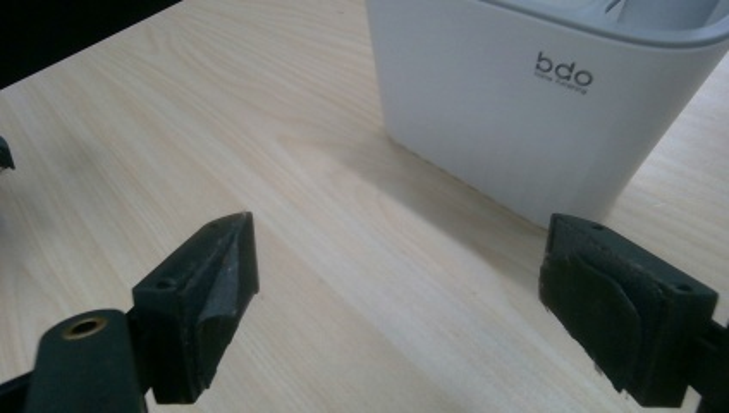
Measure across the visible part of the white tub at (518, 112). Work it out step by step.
Physical size ~ 14.3 cm
Opposite edges: (384, 113), (678, 113)
Size in the image = 678 - 384 = 294 px
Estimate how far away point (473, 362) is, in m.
0.17
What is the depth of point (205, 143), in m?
0.28
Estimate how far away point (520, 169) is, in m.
0.18
